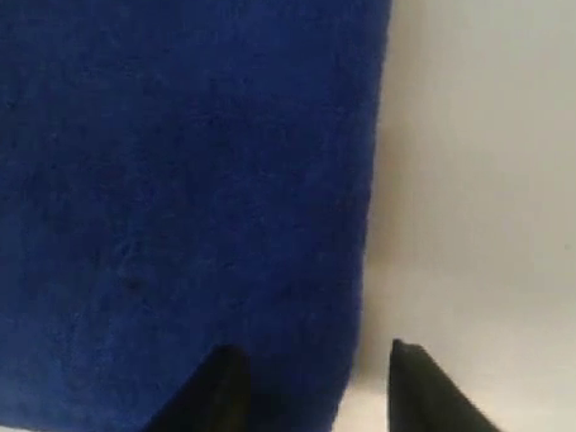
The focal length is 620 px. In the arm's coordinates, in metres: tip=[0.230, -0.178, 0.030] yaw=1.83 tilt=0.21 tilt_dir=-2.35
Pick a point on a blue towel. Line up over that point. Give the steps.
Blue towel: at (141, 126)
Spot straight below the gripper: (319, 380)
Gap right in the image ≈ -0.034 m
Gap up in the image ≈ 0.049 m
Image right, in the arm's axes = (cos(yaw), sin(yaw)) = (cos(1.83), sin(1.83)) = (-0.256, 0.967)
Image up, in the arm's axes = (-sin(yaw), cos(yaw)) = (-0.967, -0.256)
Move = gap right × image right + gap up × image up = -0.034 × (-0.256, 0.967) + 0.049 × (-0.967, -0.256) = (-0.039, -0.045) m
Target = tip + move = (0.230, -0.178) + (-0.039, -0.045) = (0.191, -0.223) m
Distance to move = √((-0.039)² + (-0.045)²) = 0.060 m
Already lined up (within 0.02 m)? 0.060 ≥ 0.02, so no
